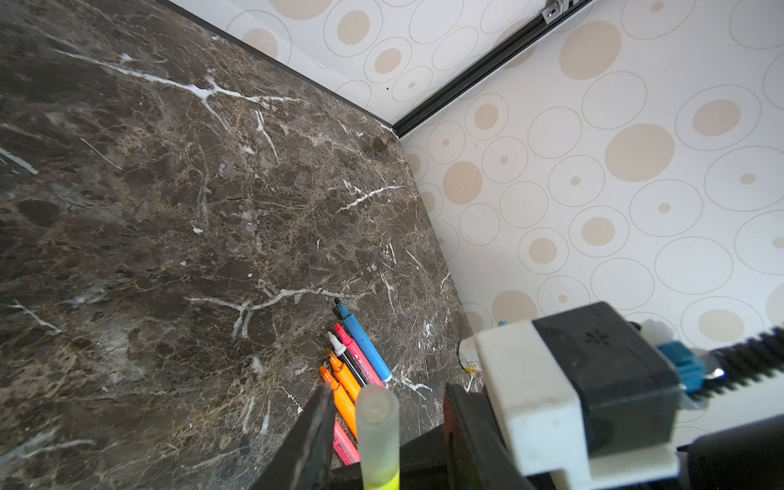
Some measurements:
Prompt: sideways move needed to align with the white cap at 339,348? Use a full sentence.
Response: Centering the tool tip on the white cap at 339,348 calls for a sideways translation of 5.5 cm to the left.

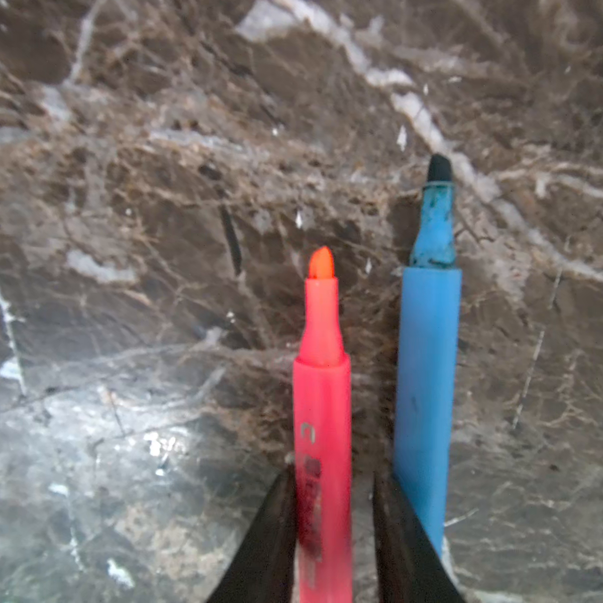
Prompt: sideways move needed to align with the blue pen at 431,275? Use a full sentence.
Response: Centering the tool tip on the blue pen at 431,275 calls for a sideways translation of 2.3 cm to the right.

